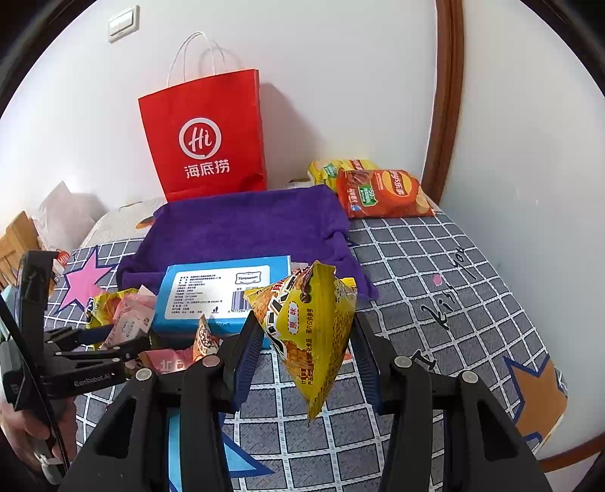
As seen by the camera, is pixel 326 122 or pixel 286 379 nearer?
pixel 286 379

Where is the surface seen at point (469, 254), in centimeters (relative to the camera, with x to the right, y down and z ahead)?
(29.4, -0.6, 34.7)

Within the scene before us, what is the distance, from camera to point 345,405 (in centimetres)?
19.1

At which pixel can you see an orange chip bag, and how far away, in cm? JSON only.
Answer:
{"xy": [382, 193], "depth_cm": 40.3}

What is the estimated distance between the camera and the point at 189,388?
0.193 ft

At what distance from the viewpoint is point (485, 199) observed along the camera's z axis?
0.432 metres

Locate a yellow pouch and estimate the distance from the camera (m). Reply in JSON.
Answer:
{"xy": [308, 326], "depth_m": 0.084}

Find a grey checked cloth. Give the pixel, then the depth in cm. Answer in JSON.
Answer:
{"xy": [435, 265], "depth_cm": 32.8}

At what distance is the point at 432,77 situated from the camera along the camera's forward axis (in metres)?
0.408

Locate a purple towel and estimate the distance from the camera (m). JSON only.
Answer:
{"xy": [246, 227], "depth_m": 0.395}

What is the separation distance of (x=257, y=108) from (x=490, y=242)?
59.2 cm

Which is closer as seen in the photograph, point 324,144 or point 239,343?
point 239,343

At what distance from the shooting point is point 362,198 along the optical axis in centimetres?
40.0

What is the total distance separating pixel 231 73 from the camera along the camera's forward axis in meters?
0.283

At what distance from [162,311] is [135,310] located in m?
0.038

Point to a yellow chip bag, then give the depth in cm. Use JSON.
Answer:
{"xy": [333, 170], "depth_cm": 46.0}

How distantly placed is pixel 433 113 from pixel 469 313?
0.541 meters

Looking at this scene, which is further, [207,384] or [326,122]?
[326,122]

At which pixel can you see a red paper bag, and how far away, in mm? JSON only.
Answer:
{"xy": [206, 136], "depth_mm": 354}

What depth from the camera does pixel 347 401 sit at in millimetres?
194

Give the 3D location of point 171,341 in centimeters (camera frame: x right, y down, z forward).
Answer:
(-14.9, 9.1, 21.2)

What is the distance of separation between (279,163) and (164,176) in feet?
0.902

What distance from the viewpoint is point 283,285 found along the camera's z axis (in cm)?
9.7
